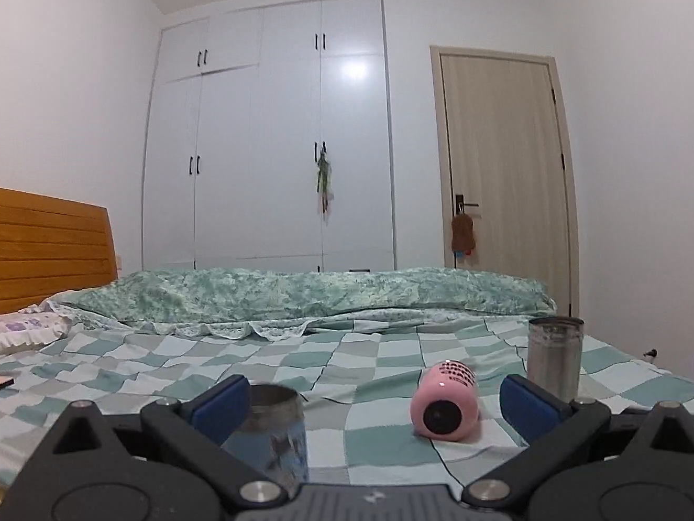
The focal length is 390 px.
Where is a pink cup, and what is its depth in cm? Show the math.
Position in the image: (443, 405)
Edge pixels: (411, 400), (477, 400)
Span in the image = 477 - 411 = 66 px
Real span ≈ 7.7 cm
Depth = focal length * real span / span in the image = 390 * 7.7 / 66 = 45.5 cm
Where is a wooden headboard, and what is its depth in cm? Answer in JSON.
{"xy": [51, 259], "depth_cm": 135.1}
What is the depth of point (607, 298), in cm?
206.1
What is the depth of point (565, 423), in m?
0.082
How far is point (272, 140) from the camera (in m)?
2.300
